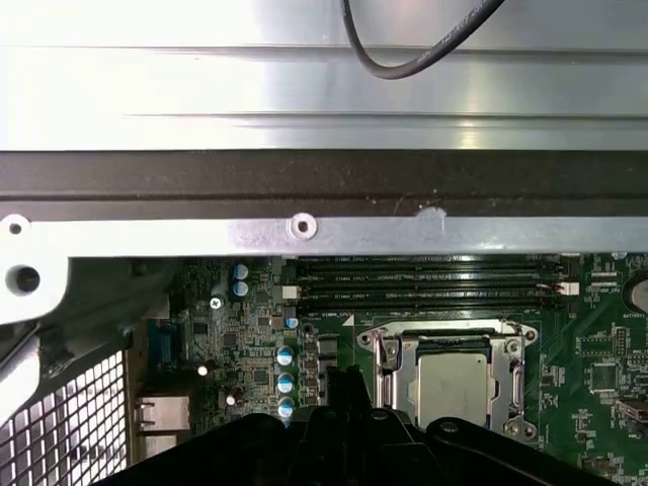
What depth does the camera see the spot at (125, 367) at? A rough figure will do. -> 19 cm
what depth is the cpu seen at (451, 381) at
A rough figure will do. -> 22 cm
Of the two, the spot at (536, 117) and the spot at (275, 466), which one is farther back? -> the spot at (536, 117)
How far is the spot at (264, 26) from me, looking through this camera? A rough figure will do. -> 24 cm
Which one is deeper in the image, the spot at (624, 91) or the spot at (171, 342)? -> the spot at (624, 91)
